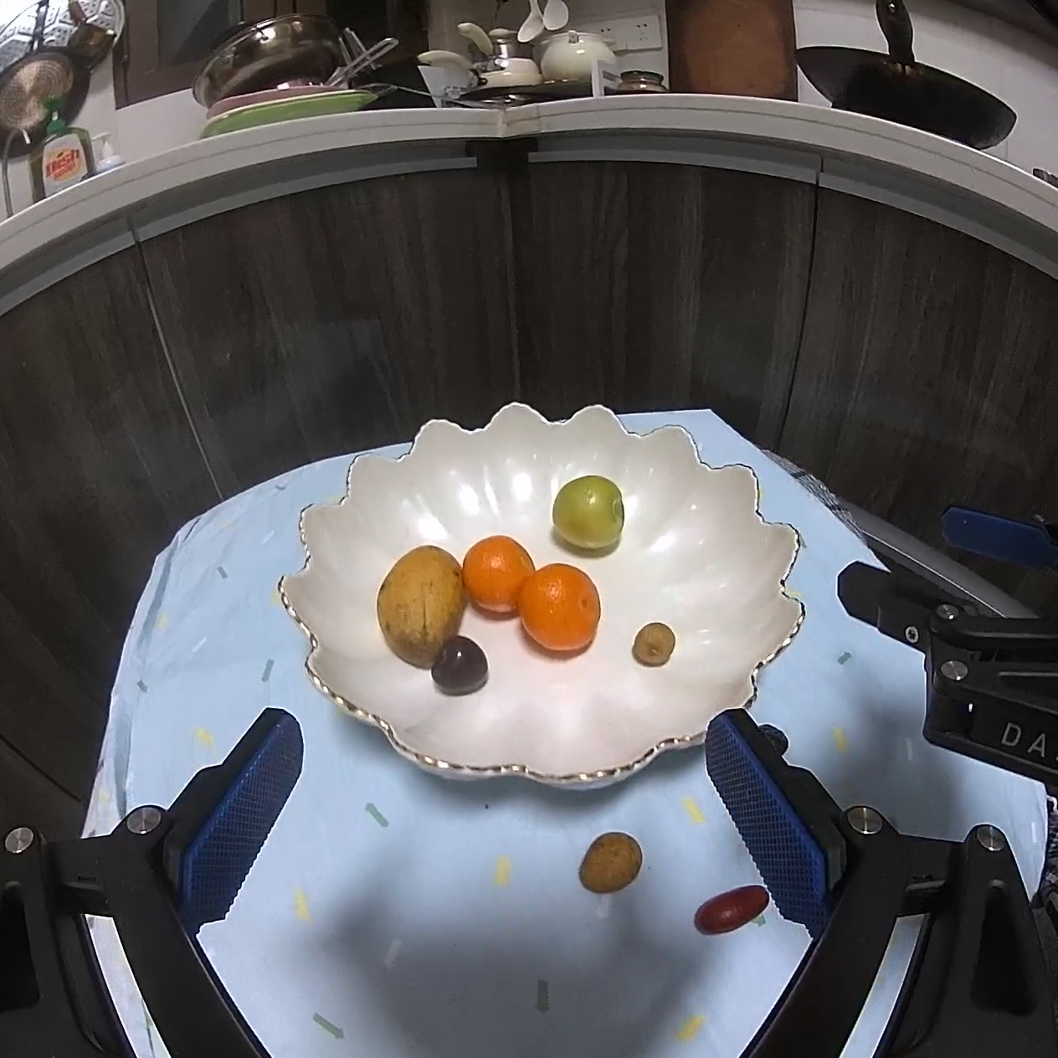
> If this photo were rotated 90 degrees clockwise, would the red oval fruit at x=730, y=909 be below or above the yellow-brown mango?
below
> In a nearest-first ordering of the red oval fruit at x=730, y=909 and the small tan fruit at x=654, y=643 by distance from the camera, would placing the small tan fruit at x=654, y=643 first be wrong or correct?
wrong
> A laser rangefinder at the camera fires one pulse that strikes both the red oval fruit at x=730, y=909 and the yellow-brown mango. Does the reflection off the red oval fruit at x=730, y=909 come back later?
no
> Should a planner that only sees the left half of the picture be able to grasp the red oval fruit at x=730, y=909?
no
> A curtain drawn across the picture starting from the right side would cover which first, the small tan fruit at x=654, y=643 or the yellow-brown mango?
the small tan fruit
> Which direction should the green round fruit at x=588, y=511 be pushed, toward the camera or away from the camera, so it ends up the same distance from the lens as the tan round fruit at x=611, y=860?
toward the camera
